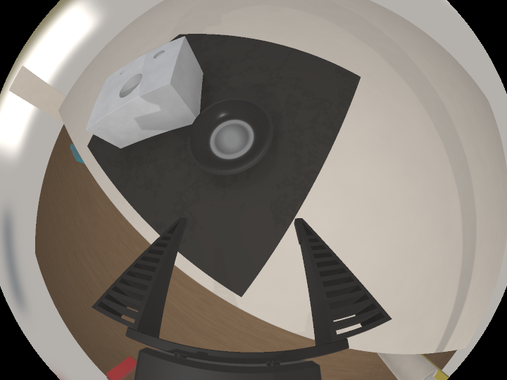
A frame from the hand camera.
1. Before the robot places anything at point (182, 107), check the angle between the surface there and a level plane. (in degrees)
90 degrees.
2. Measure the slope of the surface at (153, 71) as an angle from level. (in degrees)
0 degrees.
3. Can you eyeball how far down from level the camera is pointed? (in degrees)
78 degrees.
